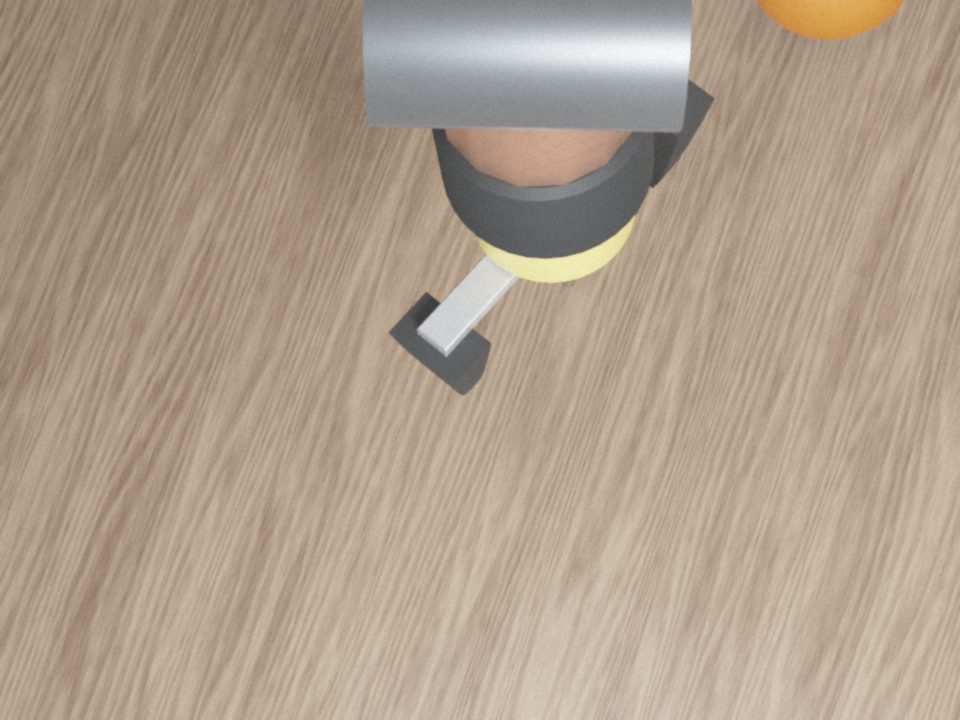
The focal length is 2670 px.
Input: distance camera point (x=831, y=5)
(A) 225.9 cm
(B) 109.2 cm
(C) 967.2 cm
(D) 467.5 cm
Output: B
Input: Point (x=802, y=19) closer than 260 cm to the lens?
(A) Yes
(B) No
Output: A
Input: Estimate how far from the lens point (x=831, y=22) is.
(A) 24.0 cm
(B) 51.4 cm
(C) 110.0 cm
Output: C
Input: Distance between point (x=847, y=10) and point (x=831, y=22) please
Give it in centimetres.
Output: 0.9 cm.
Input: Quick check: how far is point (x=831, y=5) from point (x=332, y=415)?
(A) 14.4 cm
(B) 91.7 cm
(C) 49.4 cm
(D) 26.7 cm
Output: D
